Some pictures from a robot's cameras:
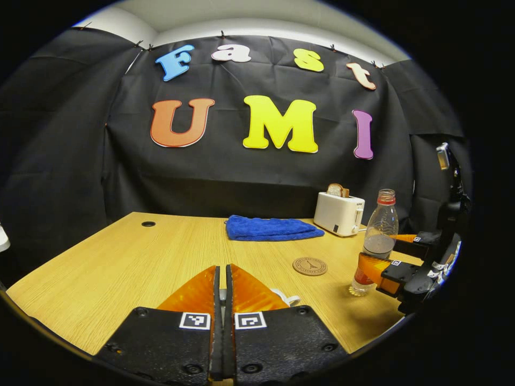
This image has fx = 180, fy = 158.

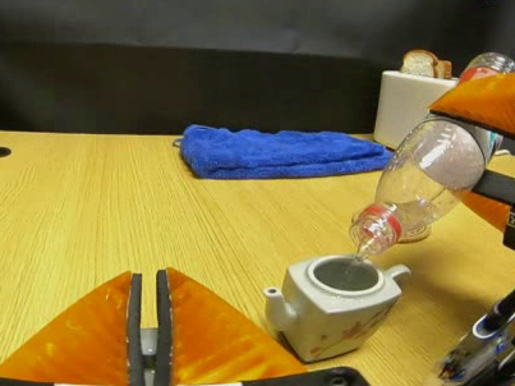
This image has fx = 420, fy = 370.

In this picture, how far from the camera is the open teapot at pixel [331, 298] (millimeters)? Roughly 212 mm
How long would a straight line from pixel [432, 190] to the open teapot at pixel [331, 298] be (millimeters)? Roughly 88 mm
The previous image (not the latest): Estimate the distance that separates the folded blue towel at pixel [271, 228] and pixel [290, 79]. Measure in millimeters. Roughly 798 mm
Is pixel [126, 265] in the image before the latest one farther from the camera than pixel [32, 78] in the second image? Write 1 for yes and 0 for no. 0
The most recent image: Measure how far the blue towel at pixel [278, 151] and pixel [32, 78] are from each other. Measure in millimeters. Roughly 461 mm
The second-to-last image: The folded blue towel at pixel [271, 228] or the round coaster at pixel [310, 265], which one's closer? The round coaster
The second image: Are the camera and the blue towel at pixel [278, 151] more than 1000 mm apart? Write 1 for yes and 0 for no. 0
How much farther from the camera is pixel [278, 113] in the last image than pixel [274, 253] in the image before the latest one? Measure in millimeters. 325 mm
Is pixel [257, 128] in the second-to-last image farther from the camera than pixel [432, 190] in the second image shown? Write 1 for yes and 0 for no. 1
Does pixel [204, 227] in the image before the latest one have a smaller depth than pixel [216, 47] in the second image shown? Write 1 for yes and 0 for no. 1
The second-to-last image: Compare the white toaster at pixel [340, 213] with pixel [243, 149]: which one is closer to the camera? The white toaster at pixel [340, 213]
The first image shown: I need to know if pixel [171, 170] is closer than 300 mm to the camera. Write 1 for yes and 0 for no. 0
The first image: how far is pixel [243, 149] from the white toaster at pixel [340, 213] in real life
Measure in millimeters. Roughly 475 mm
